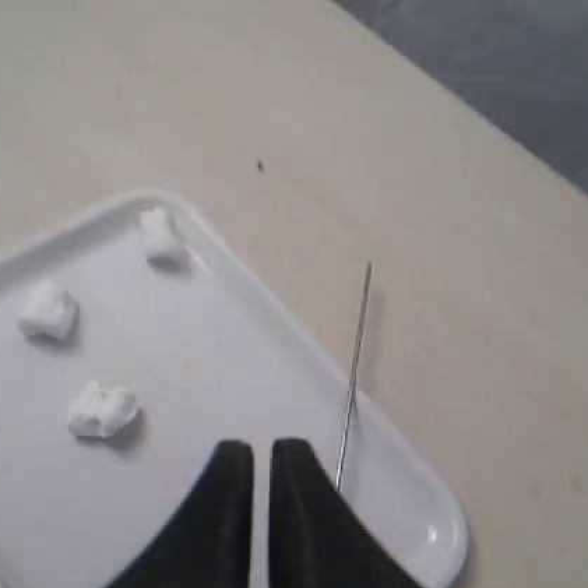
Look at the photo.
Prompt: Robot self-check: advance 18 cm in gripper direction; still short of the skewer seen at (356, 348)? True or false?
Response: True.

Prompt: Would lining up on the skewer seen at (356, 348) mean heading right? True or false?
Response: True.

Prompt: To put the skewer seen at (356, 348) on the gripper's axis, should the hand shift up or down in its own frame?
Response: Down.

